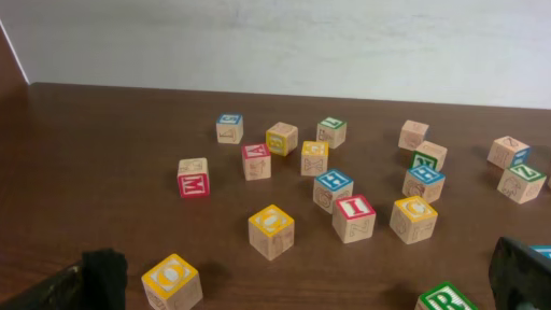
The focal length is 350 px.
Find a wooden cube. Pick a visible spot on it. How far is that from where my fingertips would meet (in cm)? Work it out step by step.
Where the fingertips would meet: at (293, 266), depth ≈ 9.5 cm
Wooden cube: at (171, 281), depth ≈ 25.2 cm
Ahead = object depth − fingertip depth = 25.2 − 9.5 = 15.7 cm
Right of the fingertips ≈ -9.0 cm
Down from the fingertips ≈ 6.7 cm
Distance = √(ahead² + right² + down²) = √(15.7² + (-9.0)² + 6.7²) = 19.3 cm
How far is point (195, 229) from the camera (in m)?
0.341
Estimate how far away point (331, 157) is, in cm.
46.1
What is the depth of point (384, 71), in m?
0.603
